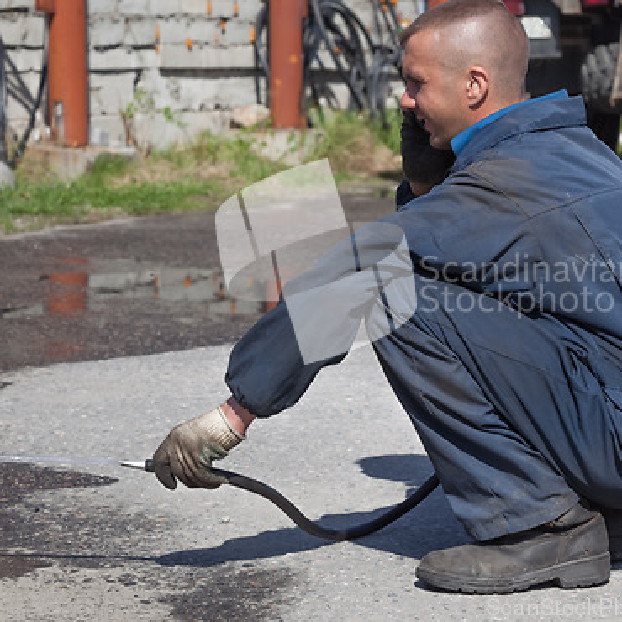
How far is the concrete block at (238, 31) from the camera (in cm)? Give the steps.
Edge pixels: (222, 31), (254, 31)
Real span ≈ 25.1 cm
Span in pixels = 254 − 222 = 32 px
Focal length ≈ 1420 px
Distance from the camera = focal length × real span ÷ span in pixels = 1420 × 25.1 ÷ 32 = 1113.8 cm
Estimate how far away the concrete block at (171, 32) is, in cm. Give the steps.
Edge pixels: (156, 34), (189, 34)
Real span ≈ 25.1 cm
Span in pixels = 189 − 156 = 33 px
Distance from the camera = focal length × real span ÷ span in pixels = 1420 × 25.1 ÷ 33 = 1080.1 cm
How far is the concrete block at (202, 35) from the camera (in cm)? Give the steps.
Edge pixels: (185, 33), (220, 33)
Real span ≈ 27.4 cm
Span in pixels = 220 − 185 = 35 px
Distance from the camera = focal length × real span ÷ span in pixels = 1420 × 27.4 ÷ 35 = 1111.7 cm
